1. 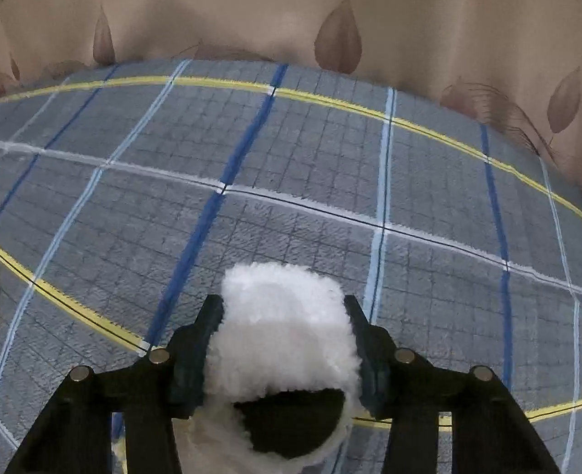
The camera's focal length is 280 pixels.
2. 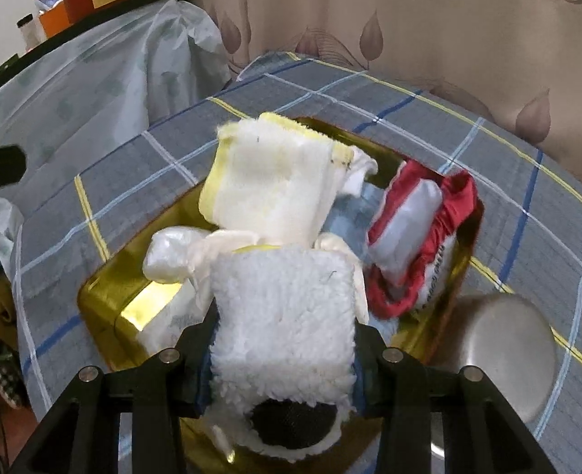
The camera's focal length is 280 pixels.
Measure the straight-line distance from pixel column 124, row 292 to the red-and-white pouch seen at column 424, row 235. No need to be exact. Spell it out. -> twenty centimetres
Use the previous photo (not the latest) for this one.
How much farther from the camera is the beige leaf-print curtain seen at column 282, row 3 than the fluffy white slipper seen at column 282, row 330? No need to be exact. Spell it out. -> ten centimetres
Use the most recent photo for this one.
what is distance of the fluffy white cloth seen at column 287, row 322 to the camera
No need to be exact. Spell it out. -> nine centimetres
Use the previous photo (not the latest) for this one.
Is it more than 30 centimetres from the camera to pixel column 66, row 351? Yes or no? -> no
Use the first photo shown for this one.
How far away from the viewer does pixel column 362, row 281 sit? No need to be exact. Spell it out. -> fifteen centimetres
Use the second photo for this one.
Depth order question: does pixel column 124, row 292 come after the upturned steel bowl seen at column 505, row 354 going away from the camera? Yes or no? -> yes
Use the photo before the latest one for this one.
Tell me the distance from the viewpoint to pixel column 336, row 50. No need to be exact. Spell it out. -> twenty-two centimetres
